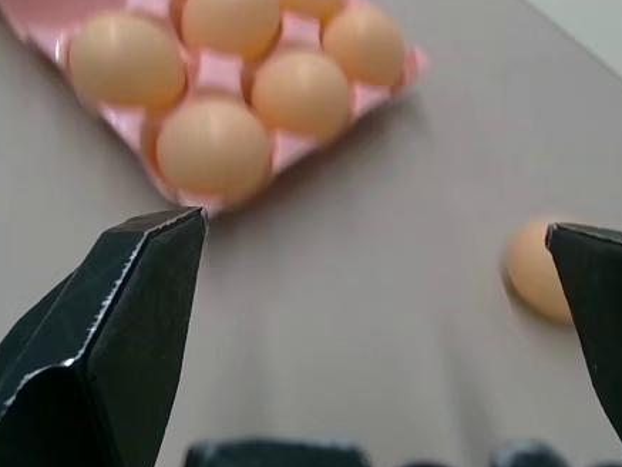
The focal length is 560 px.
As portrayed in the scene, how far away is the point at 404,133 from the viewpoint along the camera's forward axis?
0.864ft

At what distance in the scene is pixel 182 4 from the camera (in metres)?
0.241

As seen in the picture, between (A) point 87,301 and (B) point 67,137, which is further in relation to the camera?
(B) point 67,137

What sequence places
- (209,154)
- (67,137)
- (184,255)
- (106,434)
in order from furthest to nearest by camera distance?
(67,137) > (209,154) > (184,255) > (106,434)

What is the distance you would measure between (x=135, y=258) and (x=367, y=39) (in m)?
0.197

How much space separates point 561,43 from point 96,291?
34.1cm

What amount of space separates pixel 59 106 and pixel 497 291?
201mm

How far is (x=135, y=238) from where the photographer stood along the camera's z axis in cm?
7.4

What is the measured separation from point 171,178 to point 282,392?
8.3 cm

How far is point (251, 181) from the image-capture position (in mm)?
204

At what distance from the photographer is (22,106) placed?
0.239m

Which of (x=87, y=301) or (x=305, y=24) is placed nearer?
(x=87, y=301)

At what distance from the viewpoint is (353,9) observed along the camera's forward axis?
0.822ft

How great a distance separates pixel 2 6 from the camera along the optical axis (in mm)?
225

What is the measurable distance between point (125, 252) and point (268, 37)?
186 millimetres

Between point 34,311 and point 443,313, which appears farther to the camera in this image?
point 443,313

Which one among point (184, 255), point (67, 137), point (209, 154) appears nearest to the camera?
point (184, 255)

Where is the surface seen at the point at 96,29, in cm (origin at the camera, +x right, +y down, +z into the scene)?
(-8.0, -7.6, 20.7)

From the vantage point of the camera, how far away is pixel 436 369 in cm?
20.7

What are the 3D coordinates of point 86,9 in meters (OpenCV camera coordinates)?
(-0.095, -0.095, 0.237)

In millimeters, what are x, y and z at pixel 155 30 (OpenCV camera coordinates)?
(-61, -80, 219)

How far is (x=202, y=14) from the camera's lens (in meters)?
0.226

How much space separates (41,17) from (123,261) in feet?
0.686
